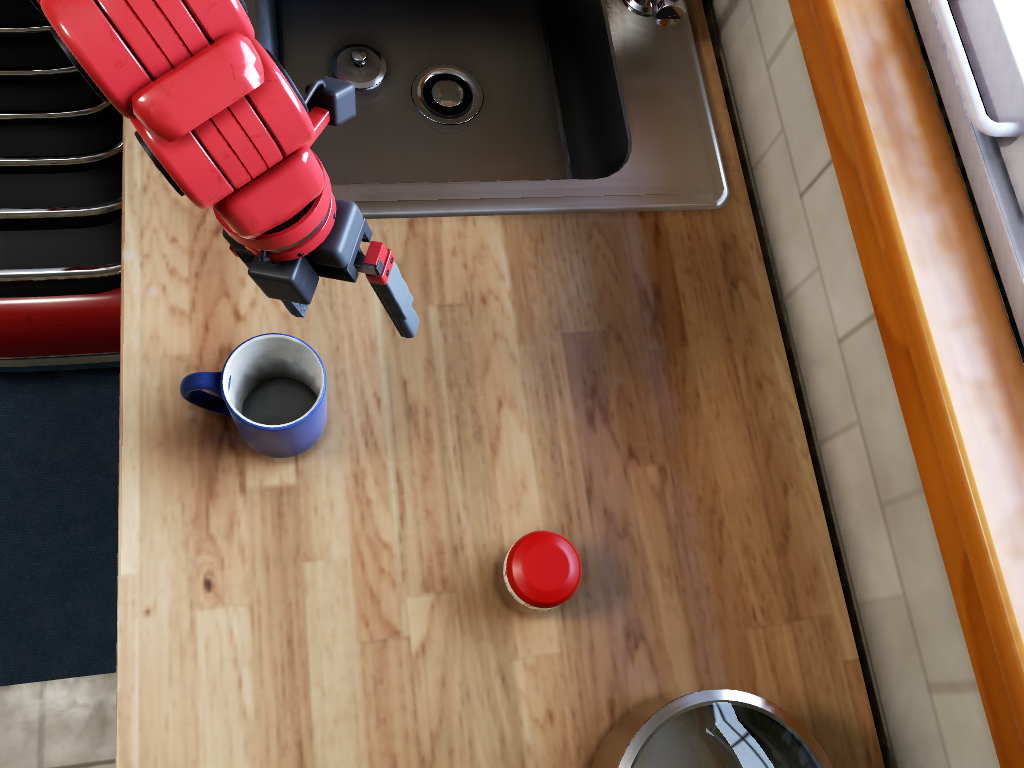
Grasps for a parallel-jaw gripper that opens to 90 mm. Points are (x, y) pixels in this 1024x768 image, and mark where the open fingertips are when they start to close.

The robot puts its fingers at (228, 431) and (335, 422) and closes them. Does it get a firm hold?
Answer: Yes

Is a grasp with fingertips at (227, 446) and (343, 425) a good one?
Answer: No

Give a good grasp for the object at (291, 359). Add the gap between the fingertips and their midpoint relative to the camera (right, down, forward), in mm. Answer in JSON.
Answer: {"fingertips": [[229, 429], [333, 405]], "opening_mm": 90, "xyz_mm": [-200, 29, 784]}

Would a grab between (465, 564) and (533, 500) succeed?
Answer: No

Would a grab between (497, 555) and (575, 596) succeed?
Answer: Yes

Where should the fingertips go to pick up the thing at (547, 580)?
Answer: [[509, 531], [566, 615]]

